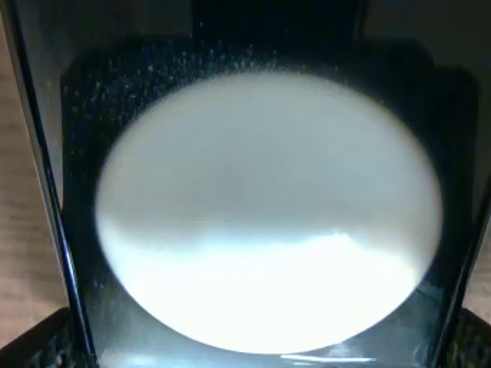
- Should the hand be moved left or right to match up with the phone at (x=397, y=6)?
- It's right for the phone.
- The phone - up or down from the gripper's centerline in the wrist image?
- Needs to go up.
